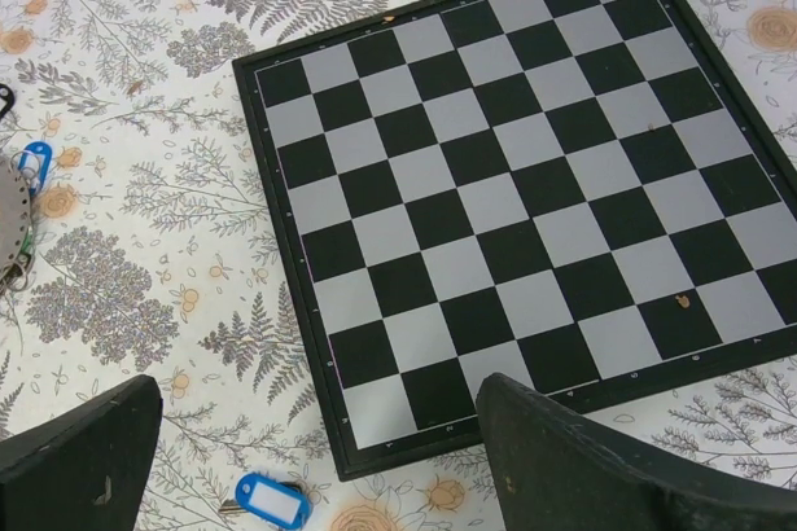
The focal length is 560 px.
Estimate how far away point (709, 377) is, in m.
0.31
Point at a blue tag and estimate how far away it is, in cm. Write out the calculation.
Location: (268, 499)
Edges: (237, 483), (308, 519)
Size in the image = √((308 − 237)² + (519 − 483)²) = 80 px
Physical size ≈ 4.9 cm
Distance = focal length × physical size ÷ size in the image = 560 × 4.9 ÷ 80 = 34.3 cm
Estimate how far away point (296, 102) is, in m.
0.40
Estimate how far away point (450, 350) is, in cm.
33.3
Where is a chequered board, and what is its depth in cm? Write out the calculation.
Location: (547, 220)
Edges: (299, 267), (758, 138)
Size in the image = √((758 − 299)² + (267 − 138)²) = 477 px
Physical size ≈ 29.9 cm
Distance = focal length × physical size ÷ size in the image = 560 × 29.9 ÷ 477 = 35.1 cm
